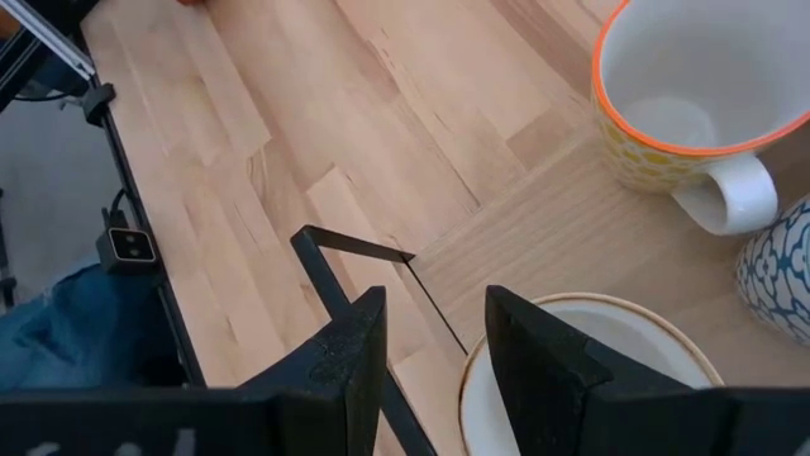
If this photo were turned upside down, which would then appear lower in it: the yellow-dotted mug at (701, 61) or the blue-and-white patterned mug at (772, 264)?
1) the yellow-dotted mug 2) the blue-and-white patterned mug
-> 1)
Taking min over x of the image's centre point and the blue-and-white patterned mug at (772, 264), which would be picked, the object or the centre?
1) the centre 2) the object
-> 1)
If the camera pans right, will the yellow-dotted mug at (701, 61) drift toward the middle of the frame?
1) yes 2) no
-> 1)
